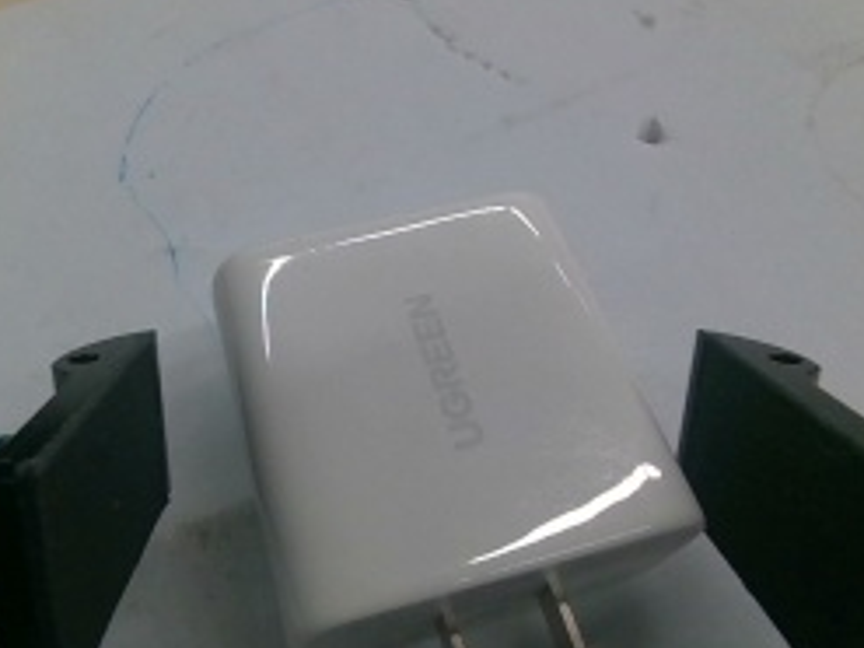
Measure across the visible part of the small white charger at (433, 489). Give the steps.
Actual size ~ 4.6 cm
Edge pixels: (269, 526), (662, 440)
Apparent size = sqrt((662 - 269)**2 + (526 - 440)**2) = 402 px
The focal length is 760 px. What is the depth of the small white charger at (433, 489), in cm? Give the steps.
Depth = focal length * actual size / apparent size = 760 * 4.6 / 402 = 8.7 cm
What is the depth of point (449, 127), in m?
0.144
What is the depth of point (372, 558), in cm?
8.2
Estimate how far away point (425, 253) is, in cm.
10.2
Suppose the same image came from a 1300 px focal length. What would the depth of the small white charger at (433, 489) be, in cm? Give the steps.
Depth = focal length * actual size / apparent size = 1300 * 4.6 / 402 = 14.9 cm
